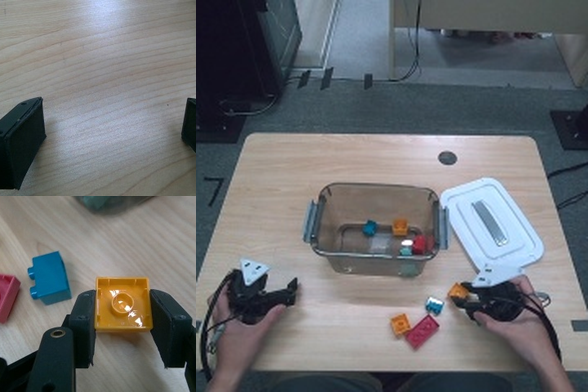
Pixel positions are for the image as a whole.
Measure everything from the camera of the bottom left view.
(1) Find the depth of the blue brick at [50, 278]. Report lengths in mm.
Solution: 118 mm
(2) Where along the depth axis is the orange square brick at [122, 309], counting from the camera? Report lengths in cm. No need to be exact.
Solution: 9 cm
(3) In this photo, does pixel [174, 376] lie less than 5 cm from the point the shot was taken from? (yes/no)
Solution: No
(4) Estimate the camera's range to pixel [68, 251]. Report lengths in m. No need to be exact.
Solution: 0.14 m
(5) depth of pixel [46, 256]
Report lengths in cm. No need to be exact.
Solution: 12 cm
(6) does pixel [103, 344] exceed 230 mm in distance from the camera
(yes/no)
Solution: No
